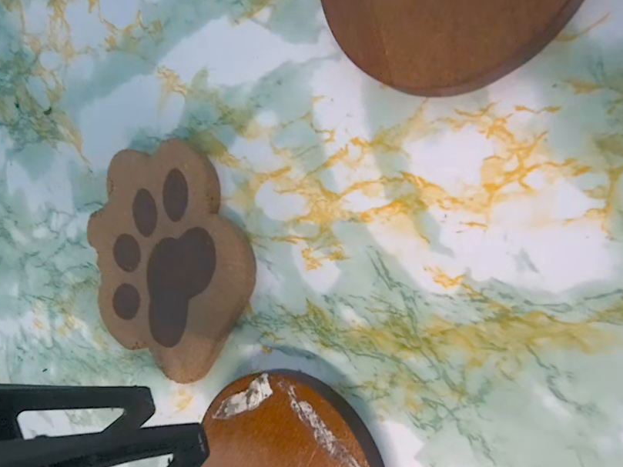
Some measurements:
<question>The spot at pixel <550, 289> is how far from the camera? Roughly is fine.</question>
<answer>About 18 centimeters.</answer>
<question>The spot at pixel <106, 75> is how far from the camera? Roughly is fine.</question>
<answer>About 32 centimeters.</answer>
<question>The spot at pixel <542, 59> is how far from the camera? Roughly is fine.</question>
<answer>About 18 centimeters.</answer>
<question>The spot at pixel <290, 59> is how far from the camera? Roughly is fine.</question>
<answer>About 24 centimeters.</answer>
